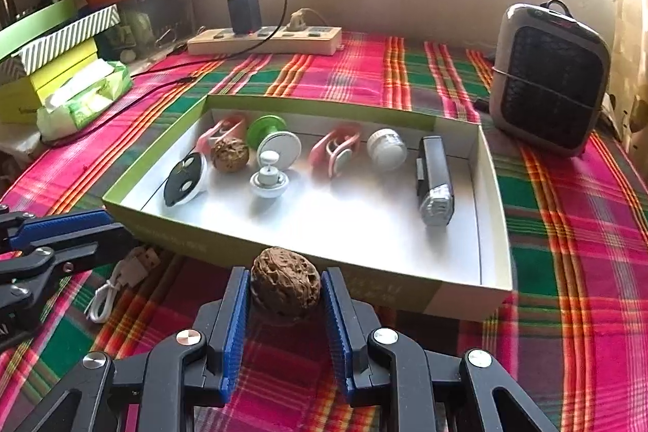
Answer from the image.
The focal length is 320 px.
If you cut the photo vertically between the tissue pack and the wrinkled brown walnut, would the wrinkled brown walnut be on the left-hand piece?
No.
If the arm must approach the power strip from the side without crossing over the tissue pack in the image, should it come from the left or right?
Right.
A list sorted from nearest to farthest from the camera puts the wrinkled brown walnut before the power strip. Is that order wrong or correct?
Correct.
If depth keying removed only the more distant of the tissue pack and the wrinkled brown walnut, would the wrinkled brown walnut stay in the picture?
Yes.
